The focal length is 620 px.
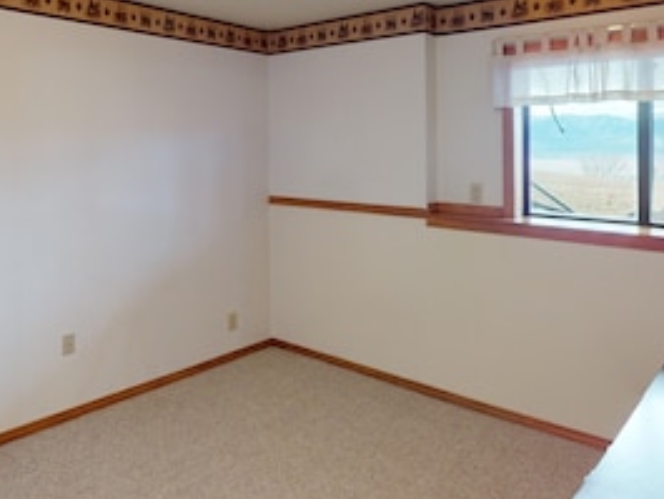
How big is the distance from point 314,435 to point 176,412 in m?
0.79

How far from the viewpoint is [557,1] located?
10.9 ft

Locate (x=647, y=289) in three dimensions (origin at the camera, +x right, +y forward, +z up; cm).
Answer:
(143, 315, -17)

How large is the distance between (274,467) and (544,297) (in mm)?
1638

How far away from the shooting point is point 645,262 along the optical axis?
10.3 ft

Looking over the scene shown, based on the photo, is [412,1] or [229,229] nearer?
[412,1]

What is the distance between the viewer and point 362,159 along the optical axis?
4.06 meters

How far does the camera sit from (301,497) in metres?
2.66

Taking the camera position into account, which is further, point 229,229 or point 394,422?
point 229,229

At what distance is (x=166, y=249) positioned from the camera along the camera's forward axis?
378cm

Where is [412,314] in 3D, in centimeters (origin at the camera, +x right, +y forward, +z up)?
(45, 394, -38)

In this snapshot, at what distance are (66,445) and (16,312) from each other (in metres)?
0.70

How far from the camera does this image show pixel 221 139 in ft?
13.4

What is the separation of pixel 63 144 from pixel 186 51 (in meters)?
1.07

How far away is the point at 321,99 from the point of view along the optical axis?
4178 millimetres

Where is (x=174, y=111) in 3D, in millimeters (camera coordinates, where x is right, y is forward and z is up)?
(-999, 3719, 860)

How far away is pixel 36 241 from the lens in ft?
9.99

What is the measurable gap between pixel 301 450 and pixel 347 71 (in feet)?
7.68

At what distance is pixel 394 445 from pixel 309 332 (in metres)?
1.39

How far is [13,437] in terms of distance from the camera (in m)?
2.99

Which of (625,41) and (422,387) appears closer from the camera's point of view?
(625,41)
